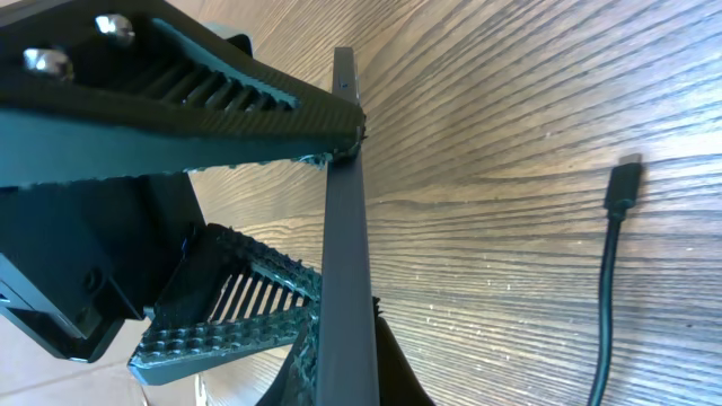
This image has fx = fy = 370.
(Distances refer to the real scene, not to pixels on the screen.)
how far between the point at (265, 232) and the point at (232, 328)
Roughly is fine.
about 35 centimetres
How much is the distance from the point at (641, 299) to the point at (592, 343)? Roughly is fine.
about 3 centimetres
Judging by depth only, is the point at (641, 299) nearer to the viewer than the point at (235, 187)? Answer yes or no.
yes
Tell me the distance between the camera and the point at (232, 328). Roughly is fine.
about 14 centimetres
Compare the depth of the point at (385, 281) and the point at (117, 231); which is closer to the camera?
the point at (117, 231)
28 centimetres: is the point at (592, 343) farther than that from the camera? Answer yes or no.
no
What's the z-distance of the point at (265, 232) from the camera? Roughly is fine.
about 48 centimetres
